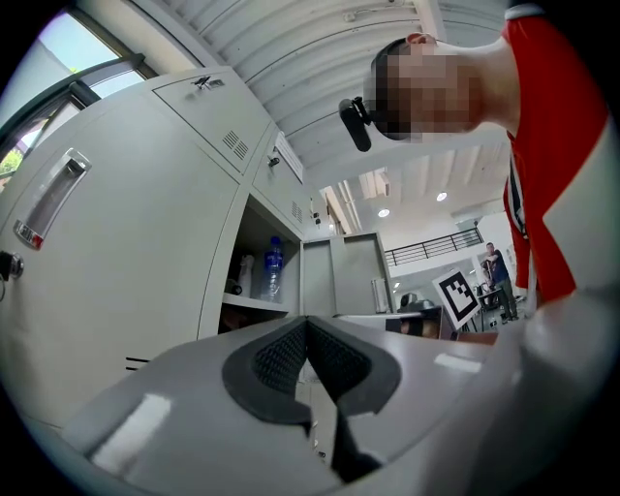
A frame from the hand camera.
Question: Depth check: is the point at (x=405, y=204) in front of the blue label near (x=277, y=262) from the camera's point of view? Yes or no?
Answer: No

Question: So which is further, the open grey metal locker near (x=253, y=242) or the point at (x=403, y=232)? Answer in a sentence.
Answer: The point at (x=403, y=232) is further away.

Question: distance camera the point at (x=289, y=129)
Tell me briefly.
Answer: 139.9 cm or so.

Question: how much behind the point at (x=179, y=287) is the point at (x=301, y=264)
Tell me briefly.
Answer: Around 30.9 cm, I think.

